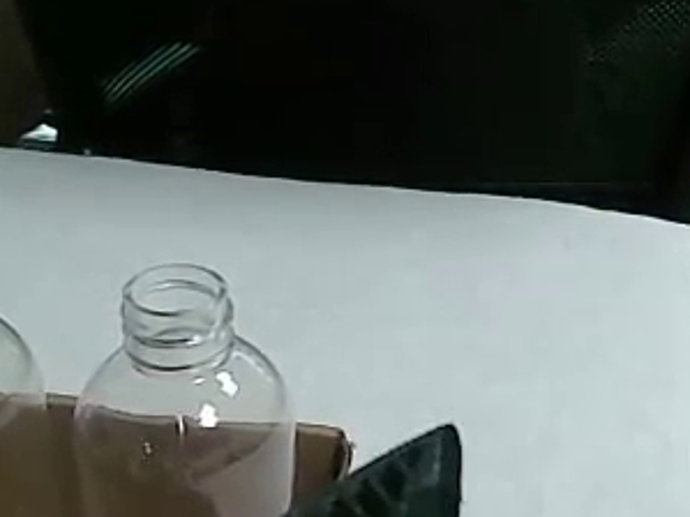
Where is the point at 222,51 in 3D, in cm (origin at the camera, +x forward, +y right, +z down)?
(61.5, -6.7, -11.7)

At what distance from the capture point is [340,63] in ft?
1.966

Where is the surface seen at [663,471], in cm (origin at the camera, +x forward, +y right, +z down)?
(31.5, 9.9, 6.7)

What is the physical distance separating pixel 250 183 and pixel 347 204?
46 mm

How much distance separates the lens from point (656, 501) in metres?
0.304

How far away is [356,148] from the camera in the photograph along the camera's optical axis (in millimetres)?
640

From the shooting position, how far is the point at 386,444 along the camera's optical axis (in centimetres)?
32.8

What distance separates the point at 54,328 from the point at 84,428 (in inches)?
7.21

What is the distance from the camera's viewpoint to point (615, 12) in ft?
1.795

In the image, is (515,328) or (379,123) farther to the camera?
(379,123)

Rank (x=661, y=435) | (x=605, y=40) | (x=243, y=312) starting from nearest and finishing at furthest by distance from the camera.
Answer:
(x=661, y=435) < (x=243, y=312) < (x=605, y=40)

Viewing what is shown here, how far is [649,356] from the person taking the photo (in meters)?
0.366

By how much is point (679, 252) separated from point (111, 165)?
0.253m

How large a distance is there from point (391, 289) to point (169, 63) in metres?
0.285

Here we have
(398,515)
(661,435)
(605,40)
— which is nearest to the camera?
(398,515)

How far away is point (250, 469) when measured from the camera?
0.201m

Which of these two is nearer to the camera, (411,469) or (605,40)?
(411,469)

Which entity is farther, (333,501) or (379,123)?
(379,123)

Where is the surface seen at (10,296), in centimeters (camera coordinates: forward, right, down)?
(39.9, -11.8, 1.4)

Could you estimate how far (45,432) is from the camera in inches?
8.70

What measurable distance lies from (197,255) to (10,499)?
212mm

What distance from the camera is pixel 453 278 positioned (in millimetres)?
411

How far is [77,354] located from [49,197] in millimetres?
115
